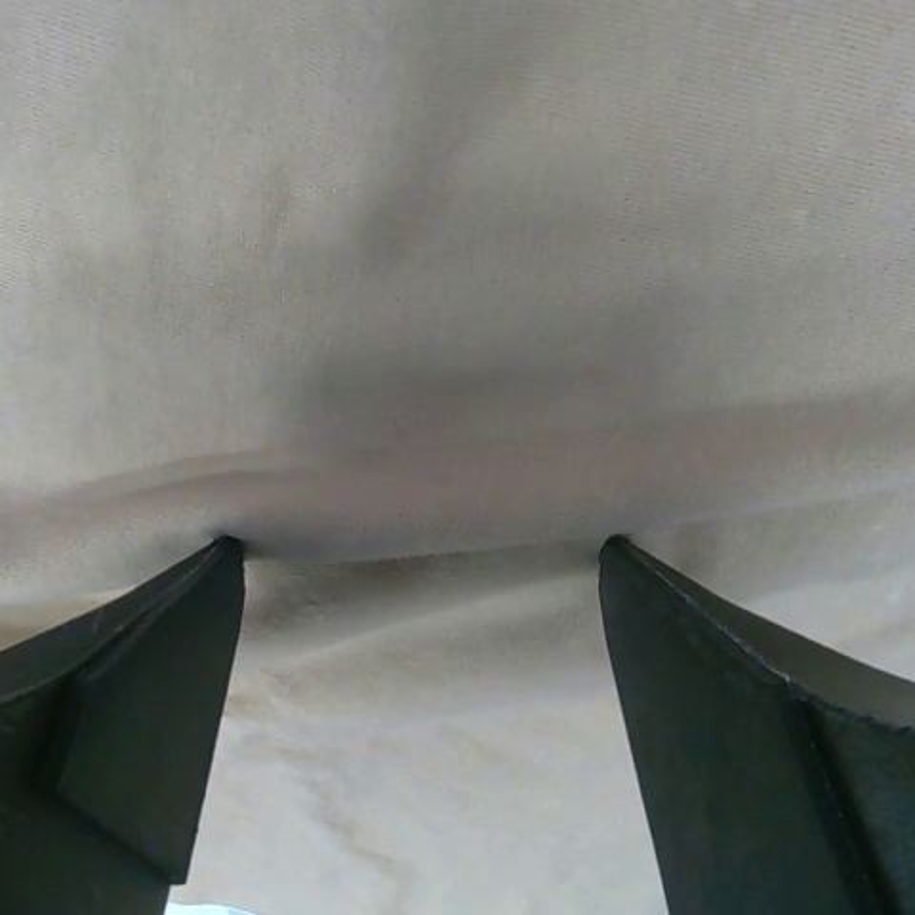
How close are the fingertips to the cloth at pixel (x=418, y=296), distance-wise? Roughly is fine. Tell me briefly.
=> Straight-line range from the fingertips to the cloth: 0.05 metres.
